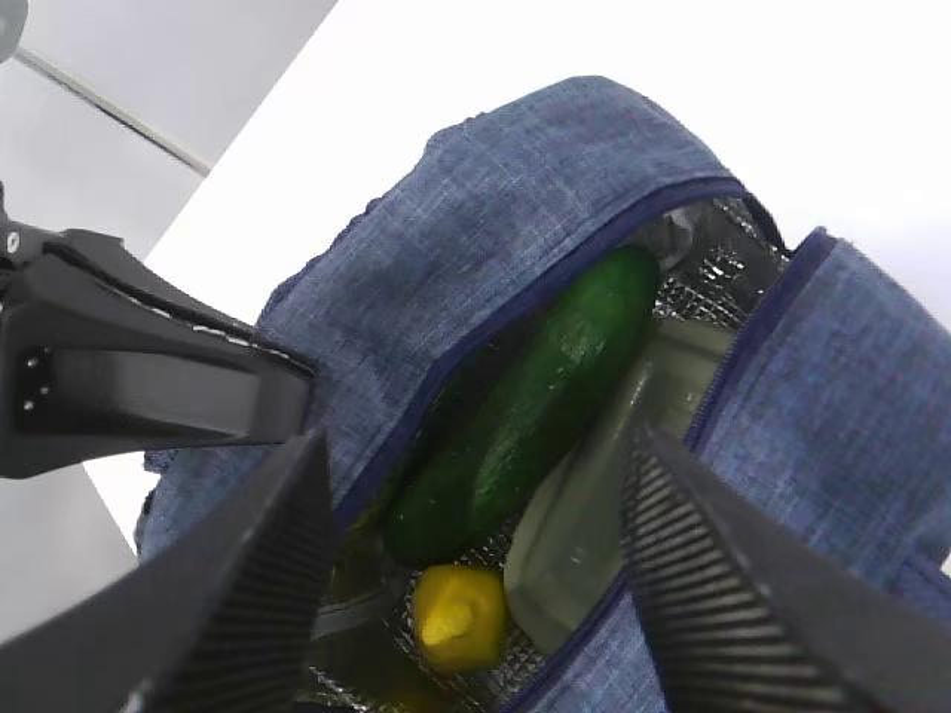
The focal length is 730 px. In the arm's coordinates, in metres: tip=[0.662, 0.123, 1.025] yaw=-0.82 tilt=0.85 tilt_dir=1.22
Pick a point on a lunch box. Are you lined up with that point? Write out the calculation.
Lunch box: pixel (595, 498)
Where the gripper would land, going straight down: (707, 529)
Offset right in the picture ≈ -0.013 m
Offset up in the picture ≈ 0.005 m
Picture right, in the arm's axes = (cos(yaw), sin(yaw)) = (cos(-0.82), sin(-0.82)) = (0.682, -0.731)
Picture up, in the arm's axes = (-sin(yaw), cos(yaw)) = (0.731, 0.682)
Move = offset right · picture right + offset up · picture up = -0.013 · (0.682, -0.731) + 0.005 · (0.731, 0.682) = (-0.005, 0.013) m
Target = tip + move = (0.662, 0.123) + (-0.005, 0.013) = (0.657, 0.136) m
Distance to move = √((-0.005)² + 0.013²) = 0.014 m
Lined up (within 0.02 m)? 0.014 < 0.02, so yes
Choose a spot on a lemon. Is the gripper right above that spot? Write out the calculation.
Lemon: pixel (449, 612)
Where the gripper would land, going straight down: (707, 529)
Offset right in the picture ≈ -0.064 m
Offset up in the picture ≈ -0.028 m
Picture right, in the arm's axes = (cos(yaw), sin(yaw)) = (cos(-0.82), sin(-0.82)) = (0.682, -0.731)
Picture up, in the arm's axes = (-sin(yaw), cos(yaw)) = (0.731, 0.682)
Move = offset right · picture right + offset up · picture up = -0.064 · (0.682, -0.731) + (-0.028) · (0.731, 0.682) = (-0.064, 0.028) m
Target = tip + move = (0.662, 0.123) + (-0.064, 0.028) = (0.598, 0.151) m
Distance to move = √((-0.064)² + 0.028²) = 0.070 m
Lined up (within 0.02 m)? 0.070 ≥ 0.02, so no
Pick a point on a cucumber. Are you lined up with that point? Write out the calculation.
Cucumber: pixel (520, 409)
Where the gripper would land, going straight down: (707, 529)
Offset right in the picture ≈ -0.027 m
Offset up in the picture ≈ 0.031 m
Picture right, in the arm's axes = (cos(yaw), sin(yaw)) = (cos(-0.82), sin(-0.82)) = (0.682, -0.731)
Picture up, in the arm's axes = (-sin(yaw), cos(yaw)) = (0.731, 0.682)
Move = offset right · picture right + offset up · picture up = -0.027 · (0.682, -0.731) + 0.031 · (0.731, 0.682) = (0.004, 0.041) m
Target = tip + move = (0.662, 0.123) + (0.004, 0.041) = (0.666, 0.164) m
Distance to move = √(0.004² + 0.041²) = 0.041 m
Lined up (within 0.02 m)? 0.041 ≥ 0.02, so no
